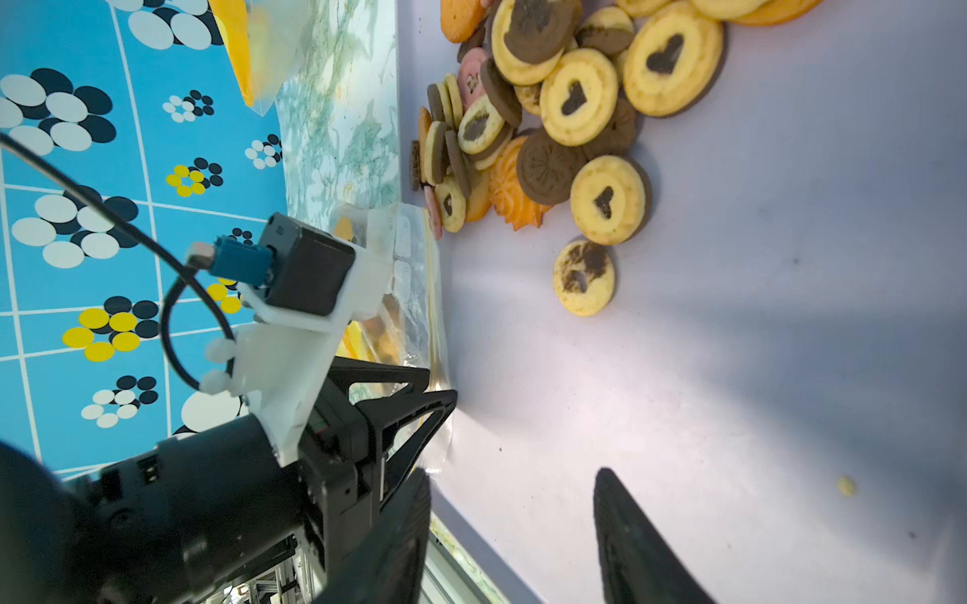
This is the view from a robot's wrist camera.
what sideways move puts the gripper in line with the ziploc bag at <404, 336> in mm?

81 to the left

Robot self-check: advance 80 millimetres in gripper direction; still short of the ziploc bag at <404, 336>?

yes

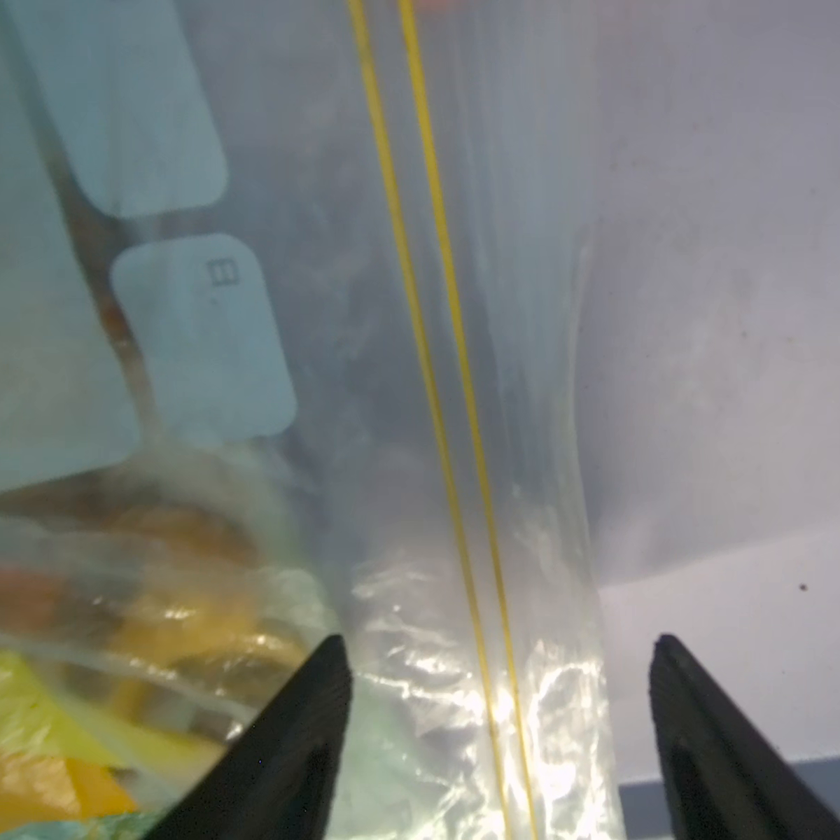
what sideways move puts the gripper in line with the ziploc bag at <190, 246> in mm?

51 to the left

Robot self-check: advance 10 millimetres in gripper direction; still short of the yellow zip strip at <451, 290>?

yes

